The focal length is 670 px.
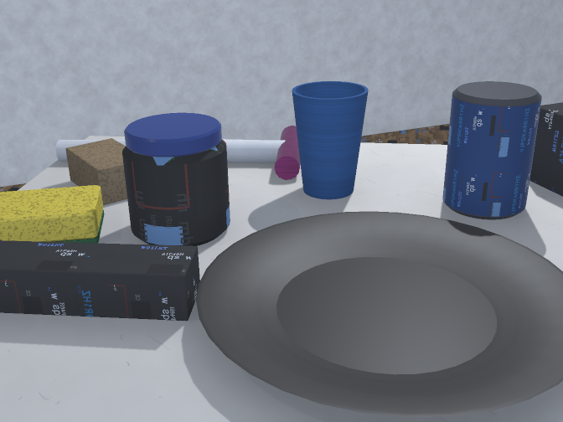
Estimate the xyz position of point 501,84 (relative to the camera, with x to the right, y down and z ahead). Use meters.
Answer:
(0.198, -0.115, 0.613)

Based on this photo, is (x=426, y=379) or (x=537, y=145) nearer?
(x=426, y=379)

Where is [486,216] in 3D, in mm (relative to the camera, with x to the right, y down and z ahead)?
(182, 5, 603)

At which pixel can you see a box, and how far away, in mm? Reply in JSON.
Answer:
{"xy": [61, 279], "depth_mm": 456}

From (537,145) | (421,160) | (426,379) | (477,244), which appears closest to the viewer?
(426,379)

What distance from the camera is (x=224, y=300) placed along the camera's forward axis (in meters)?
0.46

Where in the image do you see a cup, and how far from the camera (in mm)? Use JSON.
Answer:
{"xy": [329, 136], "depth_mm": 622}

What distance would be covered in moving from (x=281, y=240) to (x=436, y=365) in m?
0.18

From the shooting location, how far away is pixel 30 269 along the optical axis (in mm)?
457

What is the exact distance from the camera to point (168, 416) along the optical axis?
14.69 inches

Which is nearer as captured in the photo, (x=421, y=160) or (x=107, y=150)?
(x=107, y=150)

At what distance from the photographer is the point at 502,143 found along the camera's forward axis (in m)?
0.57

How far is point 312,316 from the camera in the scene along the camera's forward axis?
1.506 ft

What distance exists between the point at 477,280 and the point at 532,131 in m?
0.16

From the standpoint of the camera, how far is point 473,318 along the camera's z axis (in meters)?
0.46

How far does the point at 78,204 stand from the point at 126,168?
0.06 m

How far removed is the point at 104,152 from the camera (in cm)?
68.1

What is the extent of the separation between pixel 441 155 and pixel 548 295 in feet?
1.09

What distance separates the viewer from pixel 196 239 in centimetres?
55.8

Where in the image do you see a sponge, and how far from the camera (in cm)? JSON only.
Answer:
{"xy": [41, 215], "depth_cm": 55.4}
